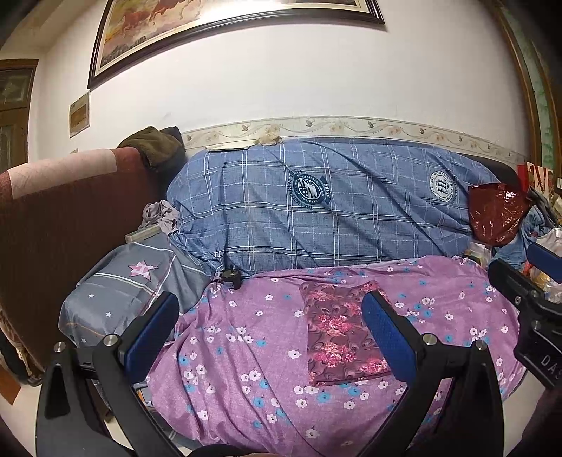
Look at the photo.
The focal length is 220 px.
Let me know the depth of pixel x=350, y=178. Roughly 0.684 metres.
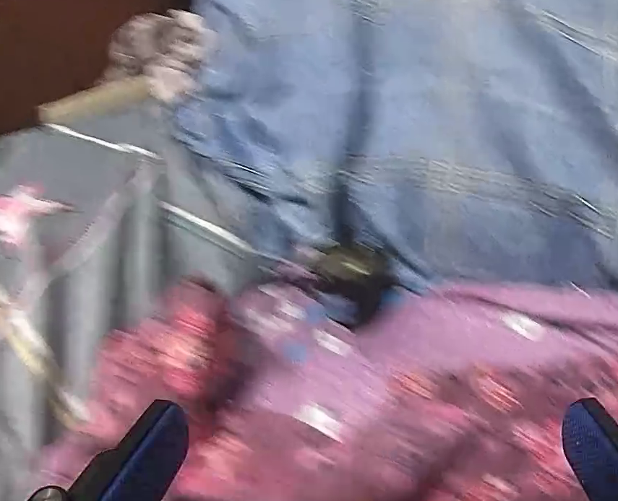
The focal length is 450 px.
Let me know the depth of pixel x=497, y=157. Roughly 0.319 metres.
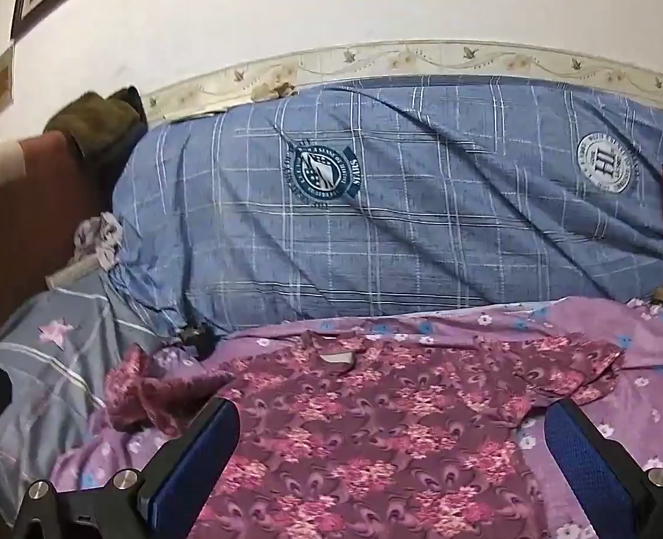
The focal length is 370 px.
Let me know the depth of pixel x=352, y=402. Roughly 0.464 metres.
